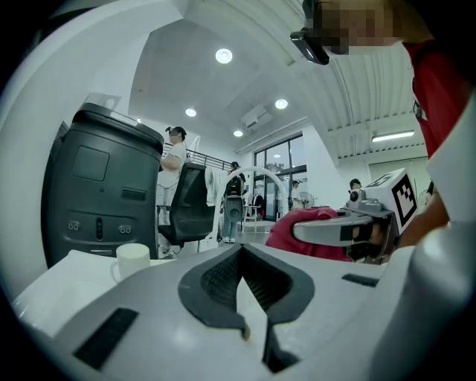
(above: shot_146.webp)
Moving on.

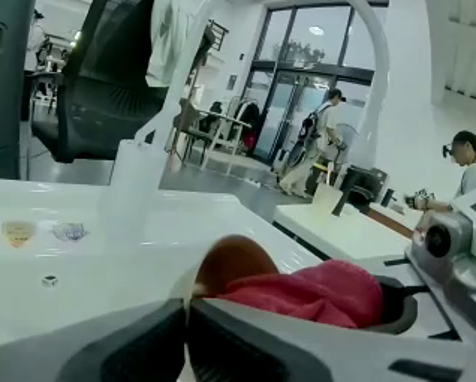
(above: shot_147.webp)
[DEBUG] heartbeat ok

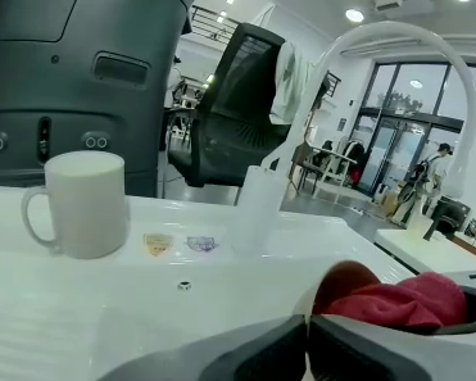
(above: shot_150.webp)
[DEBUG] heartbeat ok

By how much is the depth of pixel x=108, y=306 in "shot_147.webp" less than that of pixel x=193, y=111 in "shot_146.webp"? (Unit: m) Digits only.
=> 4.39
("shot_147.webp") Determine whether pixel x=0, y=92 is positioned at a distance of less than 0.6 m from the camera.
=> Yes
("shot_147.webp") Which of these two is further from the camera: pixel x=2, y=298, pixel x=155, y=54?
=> pixel x=155, y=54
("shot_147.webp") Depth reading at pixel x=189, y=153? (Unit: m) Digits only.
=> 3.46
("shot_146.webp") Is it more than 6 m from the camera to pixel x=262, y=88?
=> No
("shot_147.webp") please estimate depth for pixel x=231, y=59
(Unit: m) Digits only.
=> 5.79
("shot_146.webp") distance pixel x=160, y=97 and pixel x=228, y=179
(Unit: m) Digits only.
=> 6.38
